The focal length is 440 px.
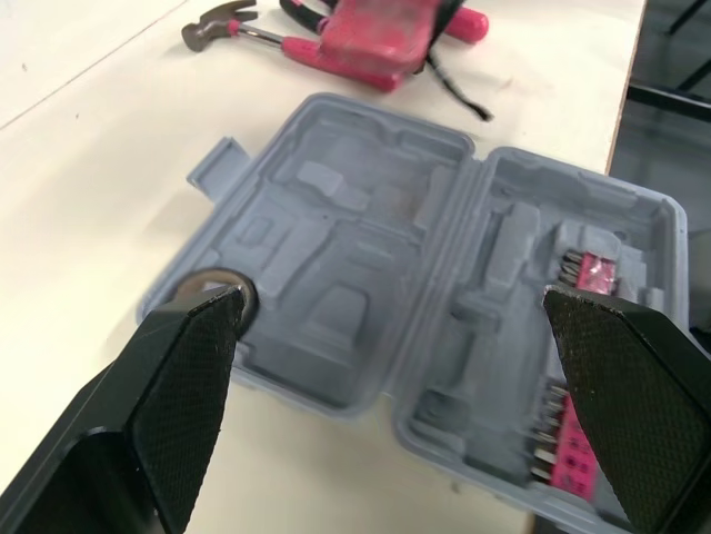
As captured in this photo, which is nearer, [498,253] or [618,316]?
[618,316]

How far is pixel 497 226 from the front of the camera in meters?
0.250

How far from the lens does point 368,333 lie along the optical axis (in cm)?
21.7

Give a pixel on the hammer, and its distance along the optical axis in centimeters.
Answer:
(229, 27), 36.4 centimeters

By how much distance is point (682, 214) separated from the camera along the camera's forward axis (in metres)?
0.255

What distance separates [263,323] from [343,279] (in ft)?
0.156

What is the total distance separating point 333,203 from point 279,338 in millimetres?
88

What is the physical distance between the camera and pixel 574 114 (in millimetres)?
335

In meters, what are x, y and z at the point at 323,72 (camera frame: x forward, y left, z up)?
(0.347, 0.026, 0.153)

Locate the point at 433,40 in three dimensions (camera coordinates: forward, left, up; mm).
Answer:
(252, -44, 130)

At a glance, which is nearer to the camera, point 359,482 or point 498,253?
point 359,482

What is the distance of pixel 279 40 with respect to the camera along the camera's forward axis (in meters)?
0.355

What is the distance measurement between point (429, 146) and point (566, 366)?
0.716ft

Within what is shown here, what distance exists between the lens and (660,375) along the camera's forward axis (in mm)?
65

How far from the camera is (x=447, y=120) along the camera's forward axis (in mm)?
321

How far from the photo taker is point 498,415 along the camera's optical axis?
200mm

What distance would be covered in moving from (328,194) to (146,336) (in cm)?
19.6

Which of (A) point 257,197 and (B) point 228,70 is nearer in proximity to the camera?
(A) point 257,197
